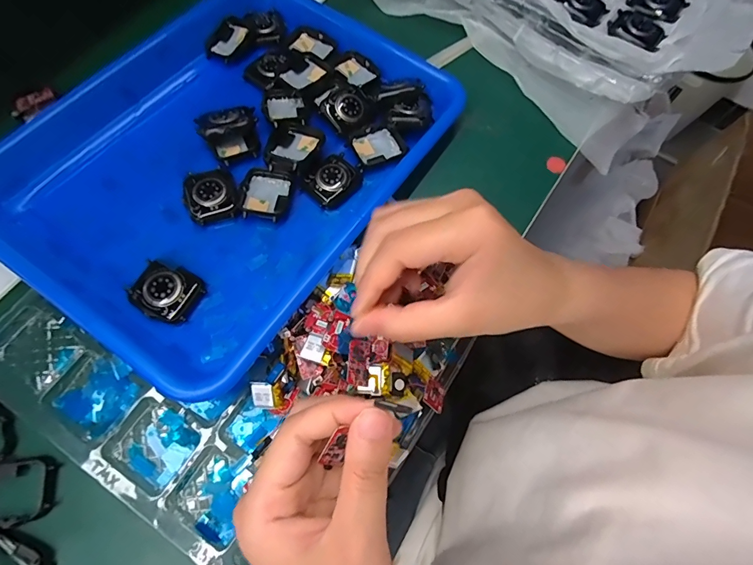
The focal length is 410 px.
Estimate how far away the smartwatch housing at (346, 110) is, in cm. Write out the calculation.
Endpoints: (333, 88), (365, 125)
True size ≈ 4.1 cm
Size in pixels = √((365 - 333)² + (125 - 88)²) = 49 px
Depth = focal length · true size / size in pixels = 410 · 4.1 / 49 = 34.3 cm
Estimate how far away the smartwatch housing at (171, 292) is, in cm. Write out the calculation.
Endpoints: (141, 273), (192, 311)
True size ≈ 4.2 cm
Size in pixels = √((192 - 141)² + (311 - 273)²) = 64 px
Depth = focal length · true size / size in pixels = 410 · 4.2 / 64 = 26.9 cm
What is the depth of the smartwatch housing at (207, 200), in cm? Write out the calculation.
Endpoints: (182, 195), (240, 195)
True size ≈ 4.3 cm
Size in pixels = 240 - 182 = 58 px
Depth = focal length · true size / size in pixels = 410 · 4.3 / 58 = 30.4 cm
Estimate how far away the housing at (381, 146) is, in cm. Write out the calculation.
Endpoints: (355, 153), (400, 136)
True size ≈ 4.0 cm
Size in pixels = √((400 - 355)² + (153 - 136)²) = 48 px
Depth = focal length · true size / size in pixels = 410 · 4.0 / 48 = 34.2 cm
